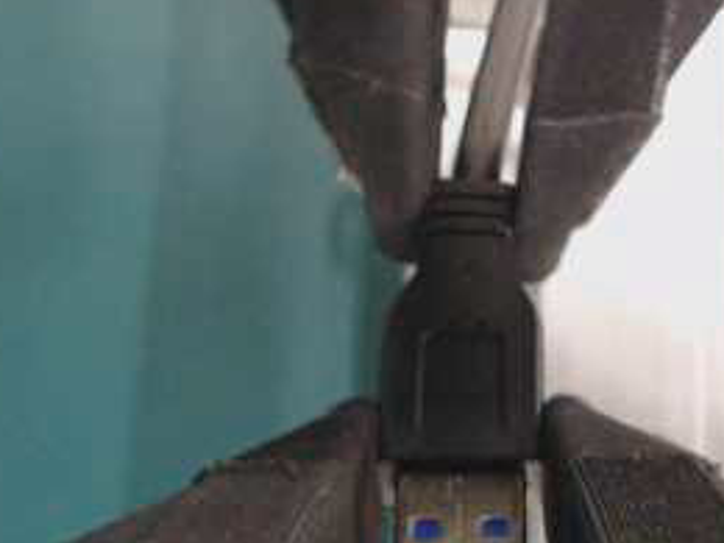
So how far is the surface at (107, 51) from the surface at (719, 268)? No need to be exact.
4 in
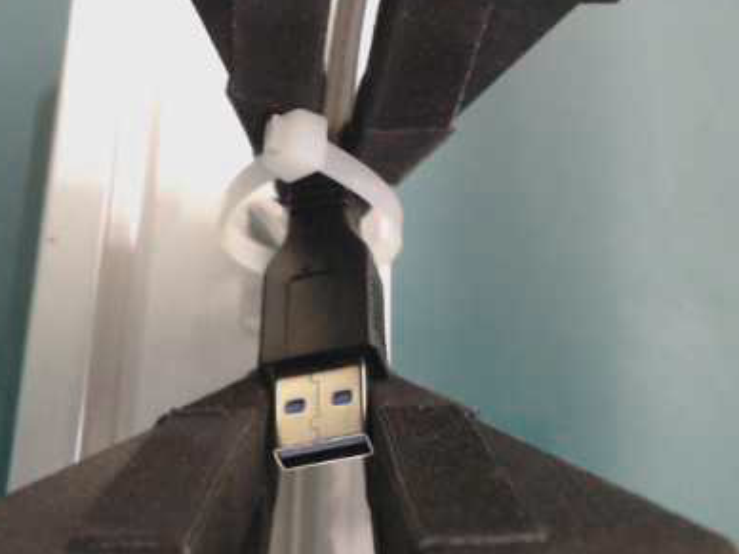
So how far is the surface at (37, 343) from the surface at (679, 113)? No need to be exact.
5 in
